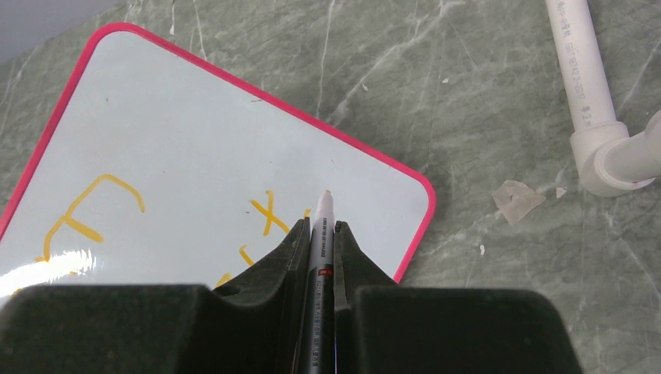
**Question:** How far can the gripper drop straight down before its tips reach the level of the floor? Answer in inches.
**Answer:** 6.6

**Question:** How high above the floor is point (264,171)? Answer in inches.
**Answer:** 4.2

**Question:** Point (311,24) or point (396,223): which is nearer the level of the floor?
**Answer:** point (311,24)

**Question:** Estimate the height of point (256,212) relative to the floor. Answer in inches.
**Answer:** 3.9

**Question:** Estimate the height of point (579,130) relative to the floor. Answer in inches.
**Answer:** 0.9

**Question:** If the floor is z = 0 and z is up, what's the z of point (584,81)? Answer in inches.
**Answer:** 1.0

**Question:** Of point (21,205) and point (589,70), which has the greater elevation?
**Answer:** point (21,205)

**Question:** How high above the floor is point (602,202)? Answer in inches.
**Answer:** 0.0

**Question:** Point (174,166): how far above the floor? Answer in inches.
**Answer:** 5.3

